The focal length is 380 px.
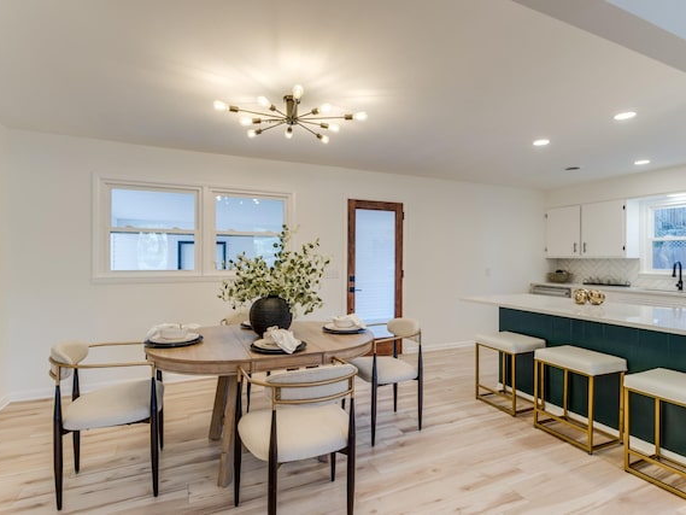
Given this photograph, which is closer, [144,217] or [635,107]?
[635,107]

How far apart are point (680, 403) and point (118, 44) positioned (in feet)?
12.0

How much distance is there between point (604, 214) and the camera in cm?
534

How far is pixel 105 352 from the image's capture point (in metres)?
3.93

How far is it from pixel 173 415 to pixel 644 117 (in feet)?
15.1

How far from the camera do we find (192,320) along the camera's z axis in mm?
4191

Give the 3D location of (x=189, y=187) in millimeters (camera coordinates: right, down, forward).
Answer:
(-1654, -759, 4215)

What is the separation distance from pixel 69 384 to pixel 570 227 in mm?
6802

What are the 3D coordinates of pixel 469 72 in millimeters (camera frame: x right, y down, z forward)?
(785, -1140, 2329)

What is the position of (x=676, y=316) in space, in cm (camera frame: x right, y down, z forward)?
(233, 41, 257)

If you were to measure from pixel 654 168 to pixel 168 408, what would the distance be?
6153mm

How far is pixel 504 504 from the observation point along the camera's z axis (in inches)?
80.6

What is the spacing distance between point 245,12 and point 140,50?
0.75 metres

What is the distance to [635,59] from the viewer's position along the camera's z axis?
2.11 metres

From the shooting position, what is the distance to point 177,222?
4225 mm

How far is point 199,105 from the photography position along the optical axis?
2.92 m

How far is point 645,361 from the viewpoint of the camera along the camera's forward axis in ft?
8.47

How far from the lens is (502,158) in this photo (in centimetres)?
436

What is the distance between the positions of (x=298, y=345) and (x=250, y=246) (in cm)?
243

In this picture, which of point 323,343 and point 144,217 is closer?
point 323,343

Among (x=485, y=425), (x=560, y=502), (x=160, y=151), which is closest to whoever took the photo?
(x=560, y=502)

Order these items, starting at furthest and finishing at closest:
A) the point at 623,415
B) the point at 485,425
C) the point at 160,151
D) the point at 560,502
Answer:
the point at 160,151 → the point at 485,425 → the point at 623,415 → the point at 560,502

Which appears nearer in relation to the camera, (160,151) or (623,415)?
(623,415)
